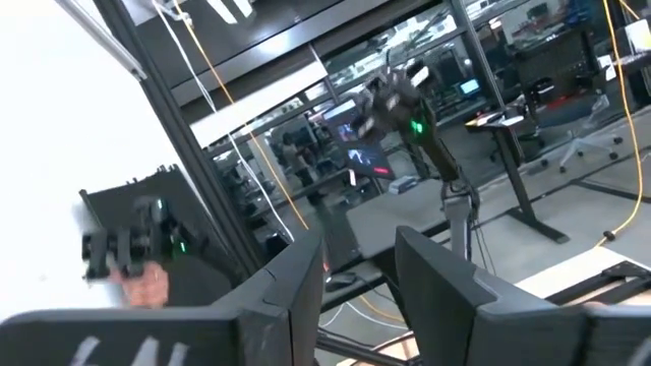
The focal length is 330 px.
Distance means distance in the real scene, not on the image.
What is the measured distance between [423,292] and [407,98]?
0.555 m

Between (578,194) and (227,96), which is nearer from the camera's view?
(578,194)

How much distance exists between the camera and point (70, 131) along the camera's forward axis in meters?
2.789

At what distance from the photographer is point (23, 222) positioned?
2429 mm

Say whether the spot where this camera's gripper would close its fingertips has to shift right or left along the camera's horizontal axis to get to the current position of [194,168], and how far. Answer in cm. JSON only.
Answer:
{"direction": "left", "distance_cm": 27.1}

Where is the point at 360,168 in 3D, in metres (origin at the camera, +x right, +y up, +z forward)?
(0.126, 0.064, 1.451)

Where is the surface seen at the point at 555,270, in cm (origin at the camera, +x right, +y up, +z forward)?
(58.8, -23.2, 85.7)

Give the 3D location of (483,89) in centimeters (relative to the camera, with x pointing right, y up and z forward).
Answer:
(166.7, 102.1, 360.3)

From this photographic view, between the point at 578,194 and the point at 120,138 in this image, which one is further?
the point at 120,138

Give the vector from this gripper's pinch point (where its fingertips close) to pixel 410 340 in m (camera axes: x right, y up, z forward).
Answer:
(0.200, -0.403, 0.769)

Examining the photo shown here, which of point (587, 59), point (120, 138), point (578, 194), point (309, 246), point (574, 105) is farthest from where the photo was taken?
point (120, 138)

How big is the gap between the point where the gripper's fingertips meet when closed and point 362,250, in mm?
1123

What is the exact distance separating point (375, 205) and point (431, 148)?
956mm

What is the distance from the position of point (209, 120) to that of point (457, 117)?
2.765m

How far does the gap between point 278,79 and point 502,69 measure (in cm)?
239.7

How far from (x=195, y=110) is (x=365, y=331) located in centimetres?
272.4

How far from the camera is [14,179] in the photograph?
2457mm

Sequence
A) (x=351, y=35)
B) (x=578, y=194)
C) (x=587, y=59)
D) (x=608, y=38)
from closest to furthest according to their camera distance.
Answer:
(x=587, y=59), (x=608, y=38), (x=578, y=194), (x=351, y=35)

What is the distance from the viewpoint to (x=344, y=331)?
8.165 feet

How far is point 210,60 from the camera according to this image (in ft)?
10.775

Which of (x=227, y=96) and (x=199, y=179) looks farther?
(x=227, y=96)

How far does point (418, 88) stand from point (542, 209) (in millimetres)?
2711

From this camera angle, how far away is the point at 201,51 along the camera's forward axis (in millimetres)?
3226

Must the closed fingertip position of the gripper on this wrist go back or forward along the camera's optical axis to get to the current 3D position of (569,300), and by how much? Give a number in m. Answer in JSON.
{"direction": "forward", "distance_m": 0.631}

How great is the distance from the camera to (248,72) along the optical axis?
3.385m

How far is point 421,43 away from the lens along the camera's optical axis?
11.634 feet

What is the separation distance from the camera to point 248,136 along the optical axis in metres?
3.739
